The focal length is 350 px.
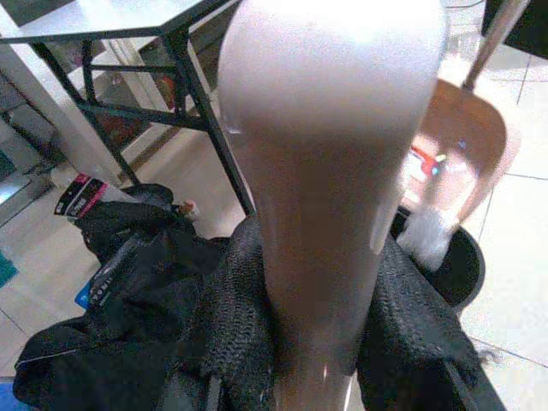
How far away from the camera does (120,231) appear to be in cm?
91.1

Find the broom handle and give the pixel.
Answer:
[330,197]

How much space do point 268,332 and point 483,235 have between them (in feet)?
3.144

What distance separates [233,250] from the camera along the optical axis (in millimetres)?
73

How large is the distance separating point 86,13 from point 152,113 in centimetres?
26.3

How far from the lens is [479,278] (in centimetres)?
62.0

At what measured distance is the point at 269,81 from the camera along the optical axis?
0.202 feet

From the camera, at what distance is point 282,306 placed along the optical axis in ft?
0.204

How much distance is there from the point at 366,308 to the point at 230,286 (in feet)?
0.083

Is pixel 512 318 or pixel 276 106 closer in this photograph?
pixel 276 106

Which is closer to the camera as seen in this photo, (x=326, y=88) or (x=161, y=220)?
(x=326, y=88)

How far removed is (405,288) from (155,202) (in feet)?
3.589

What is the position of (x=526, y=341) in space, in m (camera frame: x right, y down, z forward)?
(0.501, 0.267, 0.699)

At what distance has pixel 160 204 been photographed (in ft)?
3.520

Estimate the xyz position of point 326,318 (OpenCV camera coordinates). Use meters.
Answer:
(0.009, 0.019, 0.060)

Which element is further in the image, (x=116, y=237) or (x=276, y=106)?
(x=116, y=237)

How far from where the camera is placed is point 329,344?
65 mm

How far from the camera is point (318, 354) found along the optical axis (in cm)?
6.6
